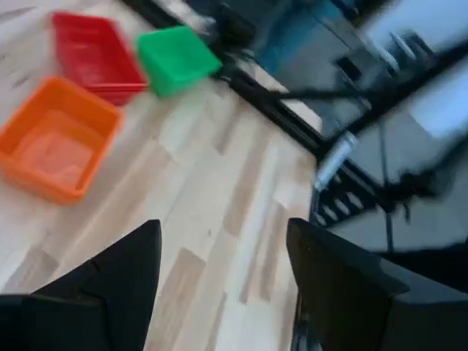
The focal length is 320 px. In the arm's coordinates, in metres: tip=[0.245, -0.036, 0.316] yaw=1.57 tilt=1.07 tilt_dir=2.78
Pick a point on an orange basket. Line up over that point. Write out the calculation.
Orange basket: at (48, 147)
Spot straight below the gripper: (40, 344)
Error right in the image ≈ -0.056 m (measured in the arm's xy plane; from this camera angle, the point appears right of the landing spot)
Error up in the image ≈ 0.247 m
Image right, in the arm's axes = (cos(yaw), sin(yaw)) = (cos(1.57), sin(1.57)) = (0.001, 1.000)
Image up, in the arm's axes = (-sin(yaw), cos(yaw)) = (-1.000, 0.001)
Move = error right · image right + error up · image up = -0.056 · (0.001, 1.000) + 0.247 · (-1.000, 0.001) = (-0.247, -0.056) m
New position = tip + move = (0.245, -0.036) + (-0.247, -0.056) = (-0.002, -0.092) m
Length of the move = √((-0.247)² + (-0.056)²) = 0.253 m
Lined up to begin with (within 0.02 m)? 0.253 ≥ 0.02, so no
